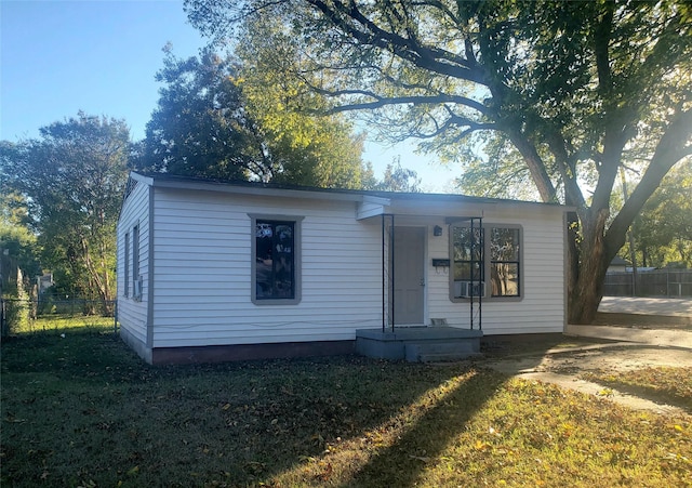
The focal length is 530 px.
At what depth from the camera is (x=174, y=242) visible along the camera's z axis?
8.94 metres

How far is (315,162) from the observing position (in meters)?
25.5

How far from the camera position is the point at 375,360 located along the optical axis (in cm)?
913

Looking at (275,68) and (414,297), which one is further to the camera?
(275,68)

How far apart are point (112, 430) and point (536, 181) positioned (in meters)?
13.5

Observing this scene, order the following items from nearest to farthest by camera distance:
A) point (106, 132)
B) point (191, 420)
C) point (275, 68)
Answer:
point (191, 420) → point (275, 68) → point (106, 132)

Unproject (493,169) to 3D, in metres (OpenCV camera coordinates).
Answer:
(5.76, -2.91, 20.53)

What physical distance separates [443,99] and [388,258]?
25.7 feet

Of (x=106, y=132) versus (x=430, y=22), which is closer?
(x=430, y=22)

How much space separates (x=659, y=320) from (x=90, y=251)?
2437 cm

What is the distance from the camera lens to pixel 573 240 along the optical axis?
15.5 metres

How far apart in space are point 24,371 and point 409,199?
6.93m

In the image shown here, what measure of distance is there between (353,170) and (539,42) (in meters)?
20.0

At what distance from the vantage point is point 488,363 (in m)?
8.83

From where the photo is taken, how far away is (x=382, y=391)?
6562 mm

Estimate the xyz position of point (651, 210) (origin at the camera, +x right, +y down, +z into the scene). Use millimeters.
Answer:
(21661, -2377, 37312)

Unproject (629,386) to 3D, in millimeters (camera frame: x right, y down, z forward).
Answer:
(3572, 1796, 6621)

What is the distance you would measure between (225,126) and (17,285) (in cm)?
1248

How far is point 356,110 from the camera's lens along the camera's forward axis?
18578mm

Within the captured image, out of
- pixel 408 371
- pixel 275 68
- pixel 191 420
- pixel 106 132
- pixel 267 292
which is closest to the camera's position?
pixel 191 420

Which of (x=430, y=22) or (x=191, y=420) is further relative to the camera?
(x=430, y=22)

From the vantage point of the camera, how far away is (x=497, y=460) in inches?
166

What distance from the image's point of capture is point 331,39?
48.9ft
